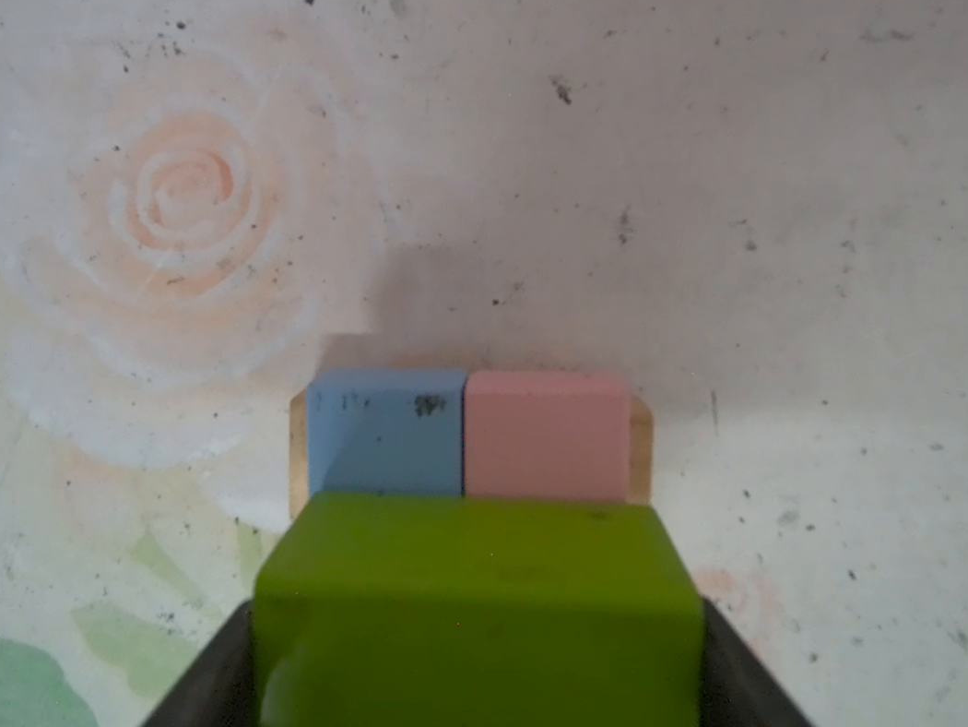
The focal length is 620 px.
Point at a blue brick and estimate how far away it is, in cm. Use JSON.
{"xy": [383, 433], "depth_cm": 11.2}
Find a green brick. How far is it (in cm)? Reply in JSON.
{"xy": [474, 614], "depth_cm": 8.2}
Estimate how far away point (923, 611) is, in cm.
13.8
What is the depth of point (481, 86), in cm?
13.5
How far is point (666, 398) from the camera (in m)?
0.138
